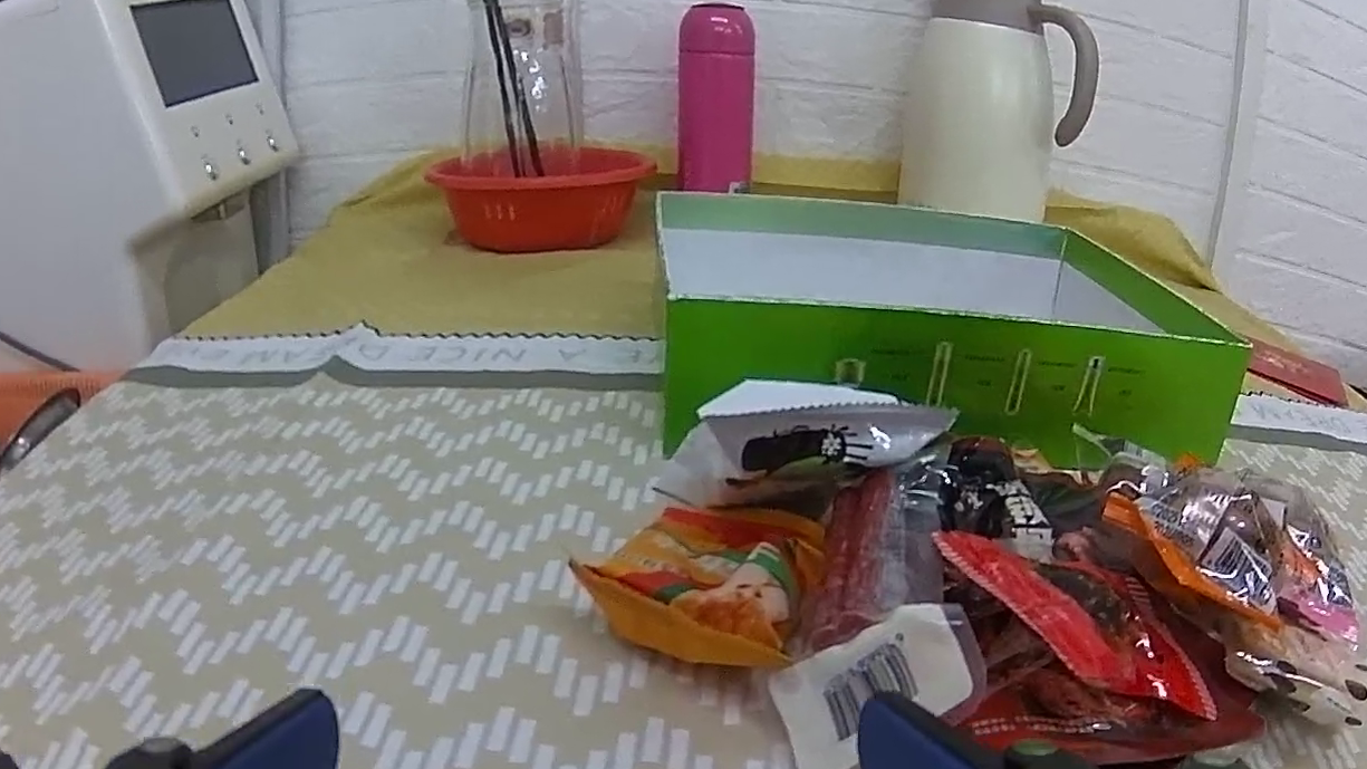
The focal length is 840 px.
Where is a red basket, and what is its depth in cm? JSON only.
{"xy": [500, 210], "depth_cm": 57.7}
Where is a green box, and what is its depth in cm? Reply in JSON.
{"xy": [1033, 330], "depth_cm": 29.9}
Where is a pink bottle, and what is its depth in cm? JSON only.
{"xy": [716, 44], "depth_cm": 58.0}
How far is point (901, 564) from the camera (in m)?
0.211
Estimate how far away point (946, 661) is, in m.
0.175
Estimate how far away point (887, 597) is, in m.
0.200
